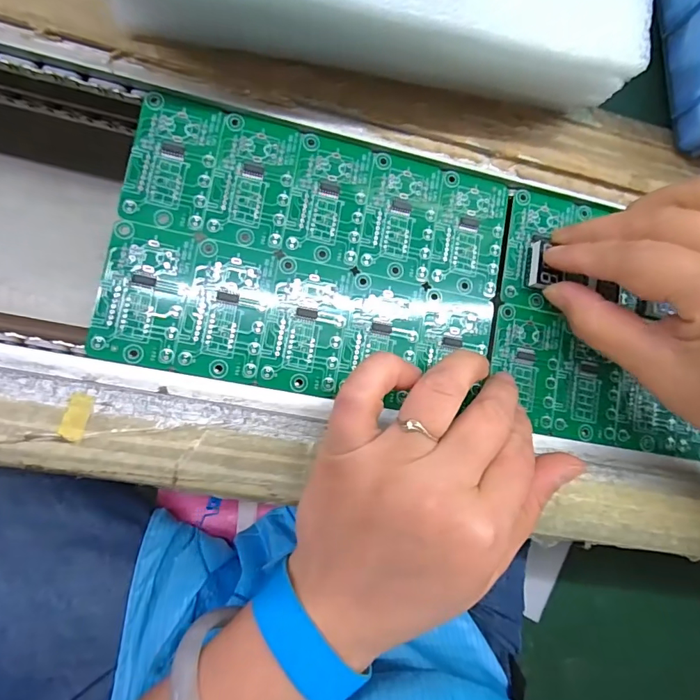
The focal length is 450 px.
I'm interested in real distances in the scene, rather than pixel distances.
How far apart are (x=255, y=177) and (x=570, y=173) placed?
0.161 m

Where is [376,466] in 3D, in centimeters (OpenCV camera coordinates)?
(1.0, 4.1, 15.9)

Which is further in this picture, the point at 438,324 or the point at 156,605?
the point at 156,605

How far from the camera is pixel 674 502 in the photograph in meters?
0.224

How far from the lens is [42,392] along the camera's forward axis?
0.178 m

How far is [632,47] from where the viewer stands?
6.99 inches

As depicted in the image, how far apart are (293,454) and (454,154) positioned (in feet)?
0.545

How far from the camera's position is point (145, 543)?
1.298 ft

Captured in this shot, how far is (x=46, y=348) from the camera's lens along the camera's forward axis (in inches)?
7.49

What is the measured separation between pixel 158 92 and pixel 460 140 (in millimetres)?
144

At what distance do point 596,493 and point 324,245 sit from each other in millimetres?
179

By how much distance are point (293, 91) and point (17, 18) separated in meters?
0.117

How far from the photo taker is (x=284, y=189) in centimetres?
21.3

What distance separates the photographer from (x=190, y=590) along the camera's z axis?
0.366m

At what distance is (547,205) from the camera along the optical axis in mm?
239

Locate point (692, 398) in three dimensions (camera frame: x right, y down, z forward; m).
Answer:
(0.137, 0.019, 0.179)

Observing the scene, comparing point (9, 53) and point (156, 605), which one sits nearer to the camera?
point (9, 53)

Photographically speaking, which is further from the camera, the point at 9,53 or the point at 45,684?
the point at 45,684

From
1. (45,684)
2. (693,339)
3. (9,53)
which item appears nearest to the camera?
(693,339)

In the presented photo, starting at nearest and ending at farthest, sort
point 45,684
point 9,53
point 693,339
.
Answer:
point 693,339, point 9,53, point 45,684

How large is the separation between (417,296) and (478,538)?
4.51 inches

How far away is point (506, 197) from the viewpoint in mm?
235

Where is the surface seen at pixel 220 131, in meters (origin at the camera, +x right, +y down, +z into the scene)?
(-0.061, -0.102, 0.210)
